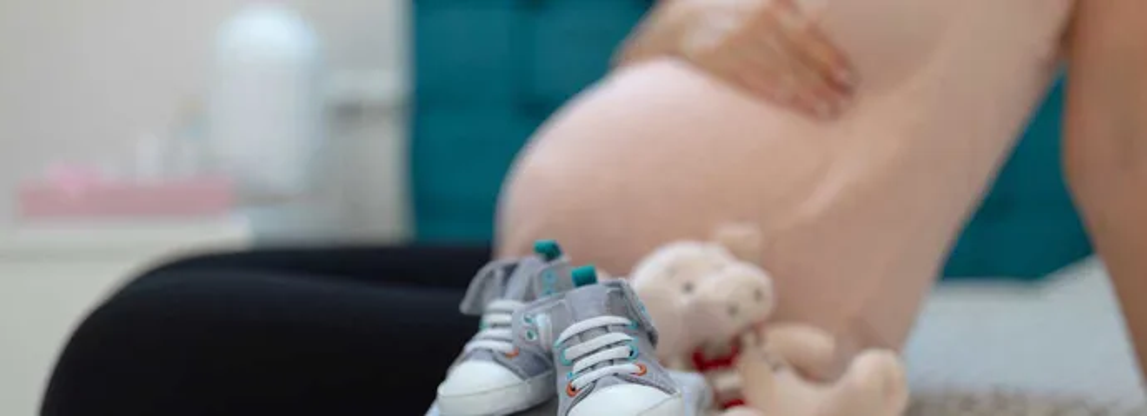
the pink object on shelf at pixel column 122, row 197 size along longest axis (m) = 0.240
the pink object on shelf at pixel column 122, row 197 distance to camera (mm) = 1829
